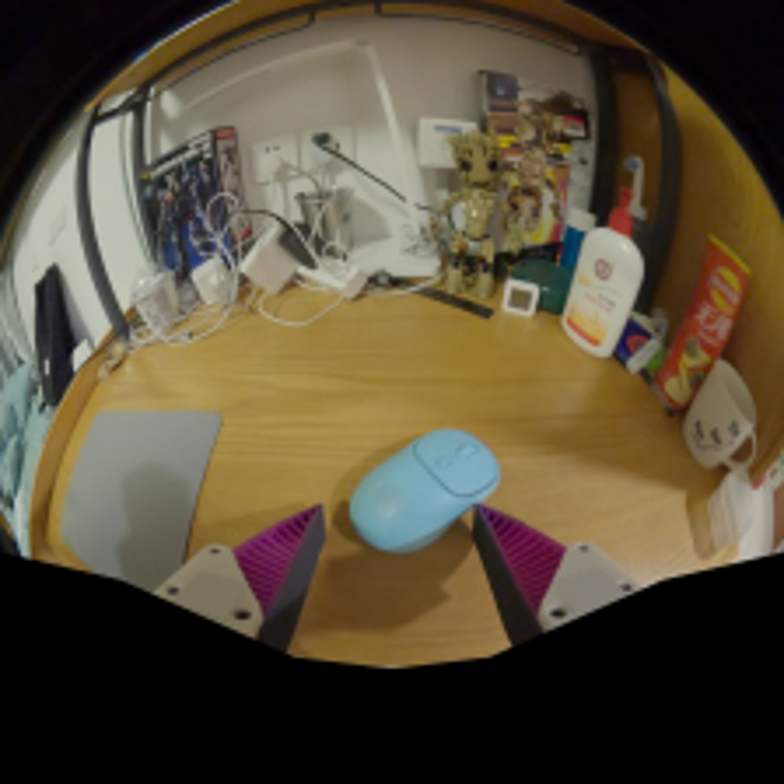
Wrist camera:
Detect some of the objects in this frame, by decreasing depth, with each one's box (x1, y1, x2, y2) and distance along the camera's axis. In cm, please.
white power adapter: [192, 256, 231, 304], 40.5 cm
white power adapter: [238, 224, 298, 294], 38.6 cm
dark green container: [511, 259, 574, 315], 36.4 cm
small white digital thermometer: [500, 280, 539, 318], 35.0 cm
blue robot model box: [144, 126, 248, 280], 34.2 cm
gold robot figurine: [434, 130, 500, 298], 29.8 cm
white lotion pump bottle: [560, 189, 644, 357], 24.2 cm
blue computer mouse: [350, 430, 500, 553], 16.4 cm

